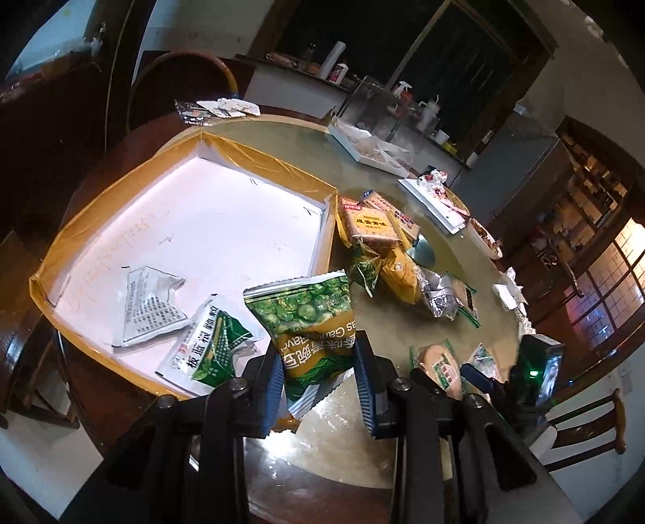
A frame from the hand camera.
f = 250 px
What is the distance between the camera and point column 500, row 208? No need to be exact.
Approximately 52 inches.
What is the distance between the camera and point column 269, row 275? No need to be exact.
Approximately 10 inches.
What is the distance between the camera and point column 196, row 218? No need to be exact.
Approximately 10 inches.
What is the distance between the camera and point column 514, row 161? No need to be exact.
Approximately 48 inches.
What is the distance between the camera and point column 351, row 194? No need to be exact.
Approximately 18 inches.
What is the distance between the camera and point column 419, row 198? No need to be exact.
Approximately 26 inches.
